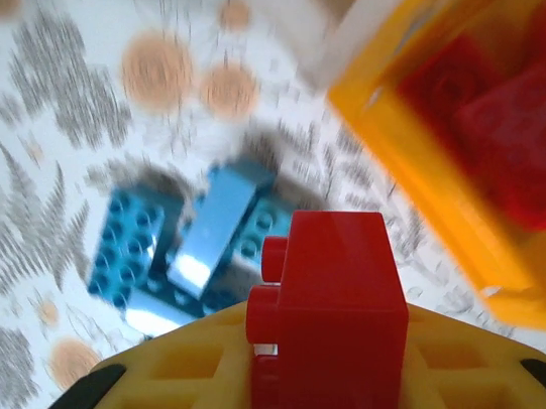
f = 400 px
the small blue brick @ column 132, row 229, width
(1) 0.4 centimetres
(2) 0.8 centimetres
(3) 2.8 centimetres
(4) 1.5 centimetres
(3)
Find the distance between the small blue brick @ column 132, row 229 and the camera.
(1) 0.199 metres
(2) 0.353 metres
(1)
